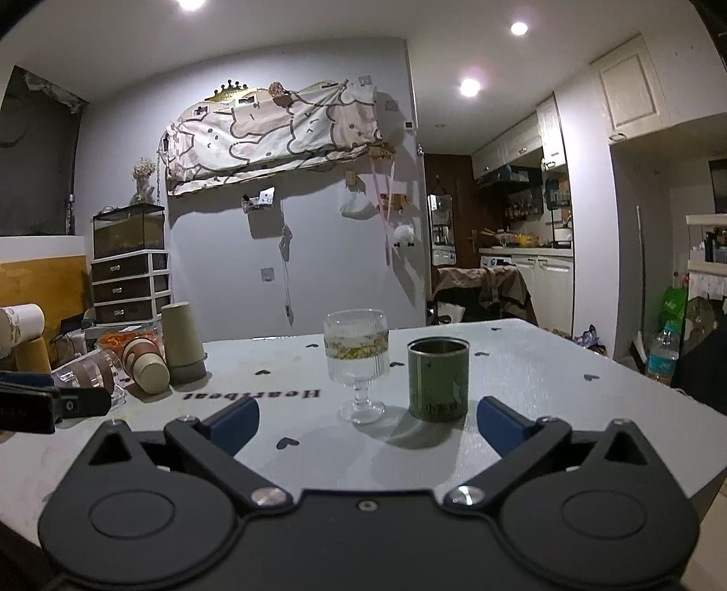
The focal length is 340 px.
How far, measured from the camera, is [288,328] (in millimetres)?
1369

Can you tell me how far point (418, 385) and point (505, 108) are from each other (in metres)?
2.42

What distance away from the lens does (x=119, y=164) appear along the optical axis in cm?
116.7

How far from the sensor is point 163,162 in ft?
3.90

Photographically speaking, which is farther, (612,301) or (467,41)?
(612,301)

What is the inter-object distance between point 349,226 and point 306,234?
0.566 ft

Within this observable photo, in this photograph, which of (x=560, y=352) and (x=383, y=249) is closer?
(x=560, y=352)

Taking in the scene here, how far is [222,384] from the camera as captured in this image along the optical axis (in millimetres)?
500

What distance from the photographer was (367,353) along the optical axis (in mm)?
347

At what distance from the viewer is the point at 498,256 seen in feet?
9.51

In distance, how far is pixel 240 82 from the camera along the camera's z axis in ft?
3.79

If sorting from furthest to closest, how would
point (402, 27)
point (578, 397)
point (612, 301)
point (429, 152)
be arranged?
point (429, 152) > point (612, 301) > point (402, 27) > point (578, 397)

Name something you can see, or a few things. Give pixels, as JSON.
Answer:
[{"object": "stemmed glass", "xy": [358, 364]}]

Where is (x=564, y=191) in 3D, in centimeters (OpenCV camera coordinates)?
(142.7, -92.3, 208.3)

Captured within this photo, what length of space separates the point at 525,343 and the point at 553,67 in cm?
172.3

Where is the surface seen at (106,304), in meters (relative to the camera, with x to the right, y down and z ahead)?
(-1.082, -0.048, 1.067)

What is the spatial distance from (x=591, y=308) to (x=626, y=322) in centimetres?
25.5

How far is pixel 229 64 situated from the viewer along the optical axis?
1.13m
